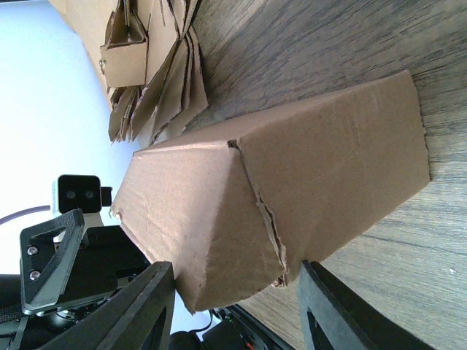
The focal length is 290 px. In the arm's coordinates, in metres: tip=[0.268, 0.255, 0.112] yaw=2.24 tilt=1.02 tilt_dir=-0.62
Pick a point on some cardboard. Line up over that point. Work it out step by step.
Cardboard: pixel (244, 197)
Where the gripper would land: (236, 277)
Gap right in the picture ≈ -0.007 m, after correcting for the viewing angle (in raw pixels, the point is right of the landing spot)
Gap up in the picture ≈ 0.028 m
Picture right, in the arm's axes = (cos(yaw), sin(yaw)) = (cos(2.24), sin(2.24)) = (-0.620, 0.784)
Picture up, in the arm's axes = (-sin(yaw), cos(yaw)) = (-0.784, -0.620)
Move = gap right · picture right + gap up · picture up = -0.007 · (-0.620, 0.784) + 0.028 · (-0.784, -0.620) = (-0.018, -0.023) m
New position = tip + move = (0.268, 0.255) + (-0.018, -0.023) = (0.250, 0.232) m
Distance to move = √((-0.018)² + (-0.023)²) = 0.029 m
Lined up already (within 0.02 m)? 0.029 ≥ 0.02, so no
